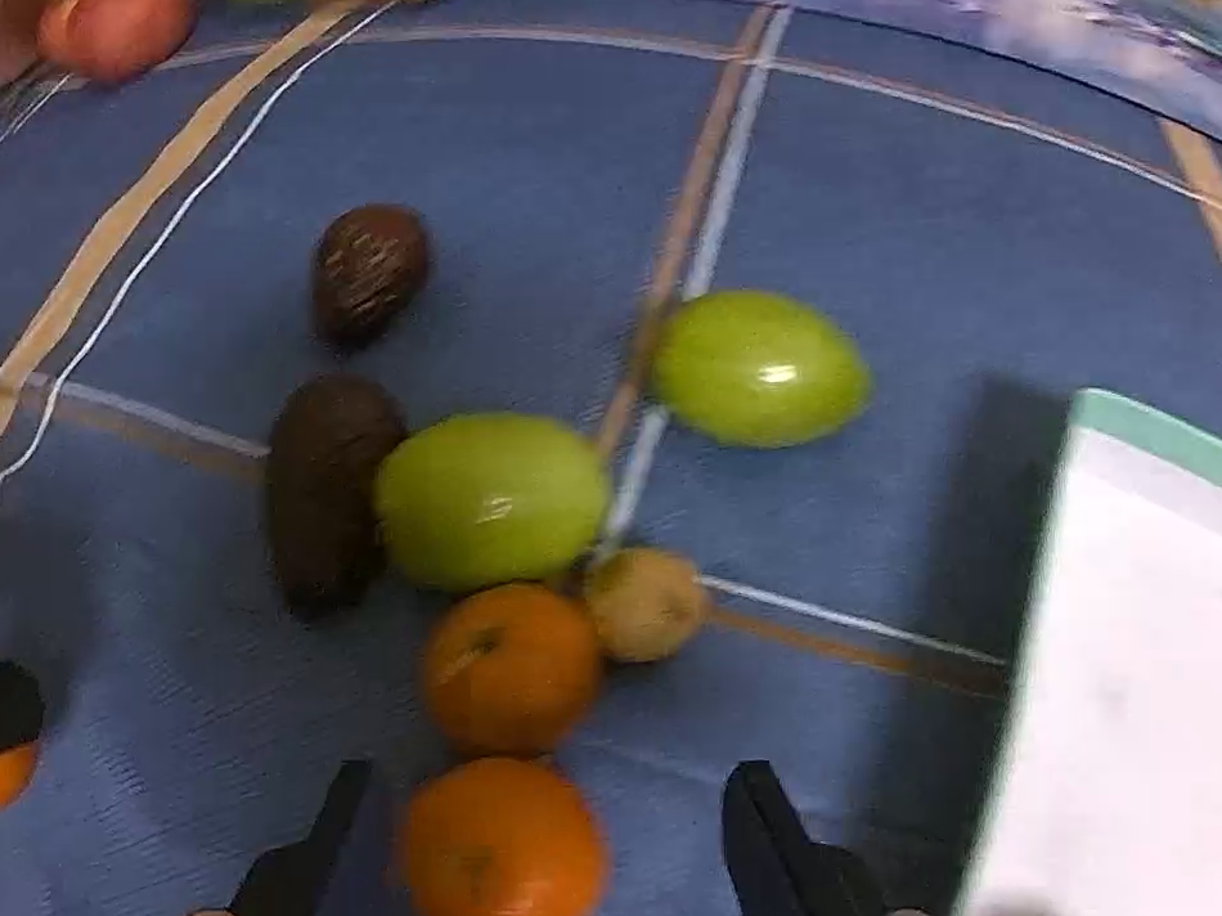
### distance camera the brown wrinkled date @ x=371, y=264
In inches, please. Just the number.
8.1

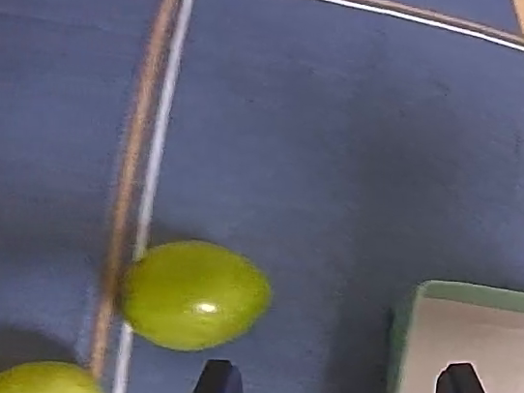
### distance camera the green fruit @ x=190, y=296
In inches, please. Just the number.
7.5

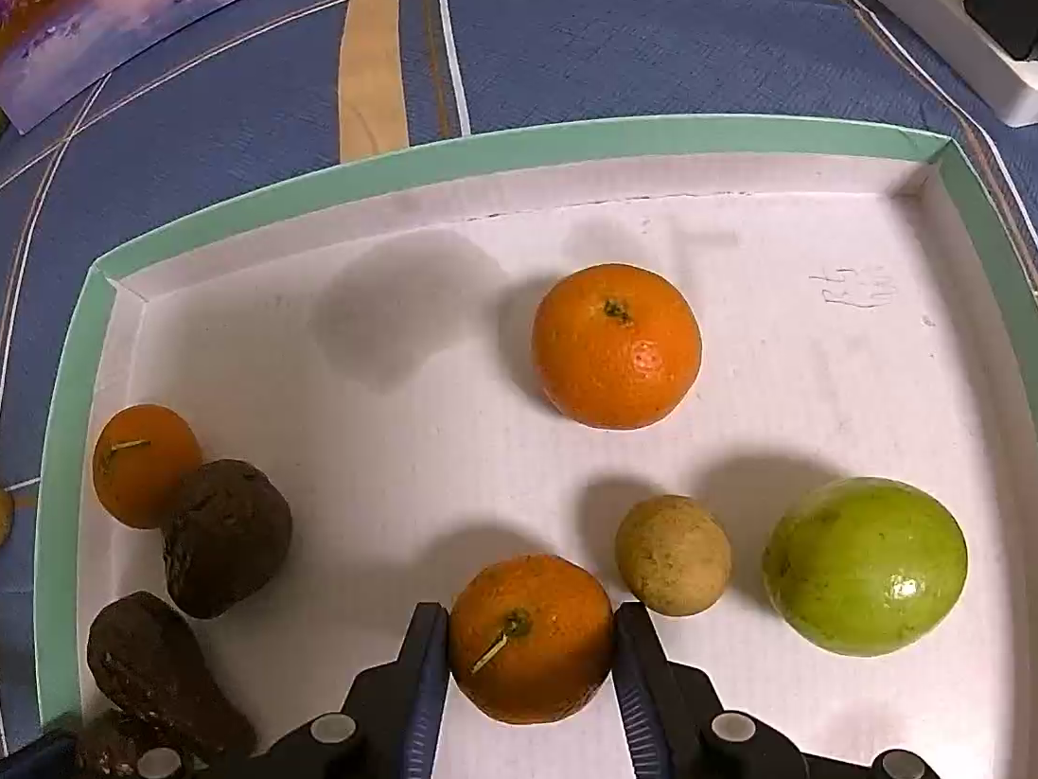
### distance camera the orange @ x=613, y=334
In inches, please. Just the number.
4.6

